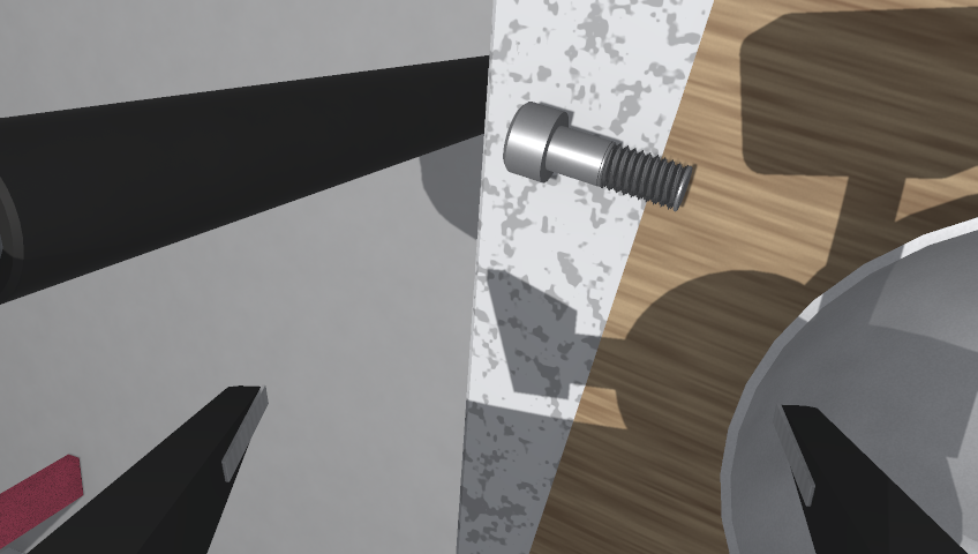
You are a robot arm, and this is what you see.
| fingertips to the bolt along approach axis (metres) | 0.115 |
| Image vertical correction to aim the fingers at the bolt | up |
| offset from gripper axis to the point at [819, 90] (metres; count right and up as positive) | [0.089, 0.035] |
